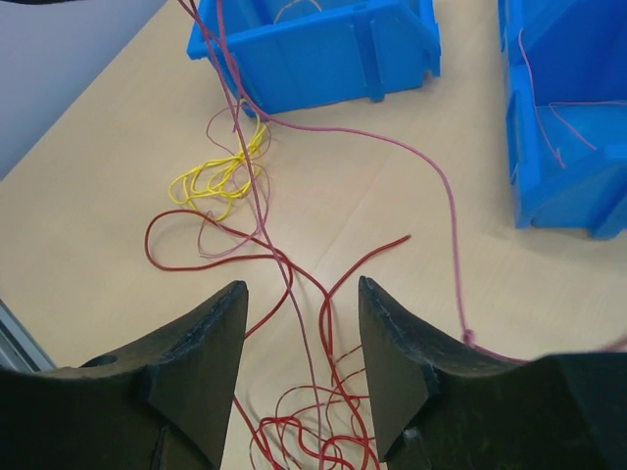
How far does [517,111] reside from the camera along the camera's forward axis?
1.028 feet

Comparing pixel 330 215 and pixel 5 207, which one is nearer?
pixel 330 215

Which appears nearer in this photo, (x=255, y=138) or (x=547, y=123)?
(x=547, y=123)

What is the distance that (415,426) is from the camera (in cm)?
6.6

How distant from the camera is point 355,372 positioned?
11.93 inches

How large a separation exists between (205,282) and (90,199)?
224mm

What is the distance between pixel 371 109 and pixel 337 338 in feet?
0.820

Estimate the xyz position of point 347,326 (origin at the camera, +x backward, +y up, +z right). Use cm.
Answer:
(-33.1, -7.6, 2.7)

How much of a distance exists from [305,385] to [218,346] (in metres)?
0.235

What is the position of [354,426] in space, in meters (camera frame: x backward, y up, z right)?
(-0.296, -0.145, 0.030)

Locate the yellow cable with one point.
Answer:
[219, 173]

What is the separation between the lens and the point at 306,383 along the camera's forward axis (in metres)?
0.320

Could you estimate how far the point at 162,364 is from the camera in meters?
0.069

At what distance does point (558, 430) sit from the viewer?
3.2cm

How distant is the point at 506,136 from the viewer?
1.196 feet

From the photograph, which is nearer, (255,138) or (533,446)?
(533,446)

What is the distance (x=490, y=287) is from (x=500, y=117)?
0.573 ft

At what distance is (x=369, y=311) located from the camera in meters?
0.114
